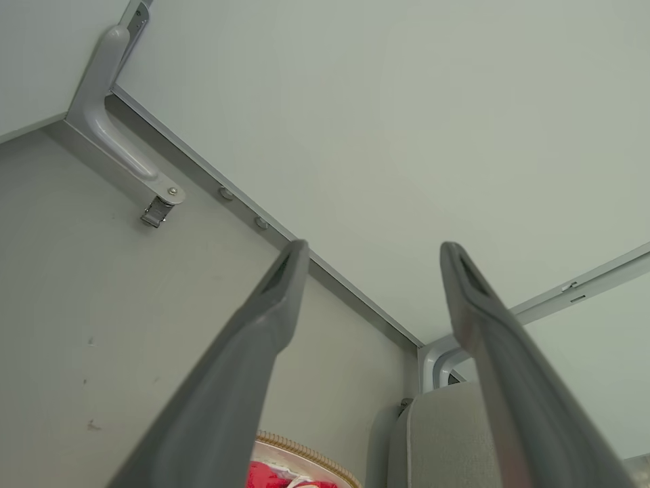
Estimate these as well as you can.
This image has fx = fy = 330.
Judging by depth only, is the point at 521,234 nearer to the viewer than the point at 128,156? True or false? False
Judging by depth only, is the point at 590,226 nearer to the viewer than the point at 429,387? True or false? True
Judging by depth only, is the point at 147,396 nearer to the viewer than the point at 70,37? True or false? False
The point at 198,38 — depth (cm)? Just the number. 52.1
